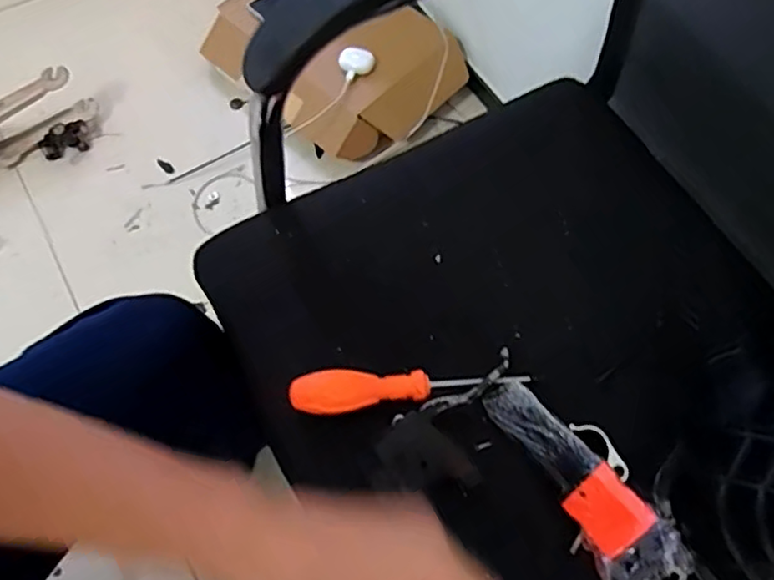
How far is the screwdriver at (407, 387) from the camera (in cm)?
51.0
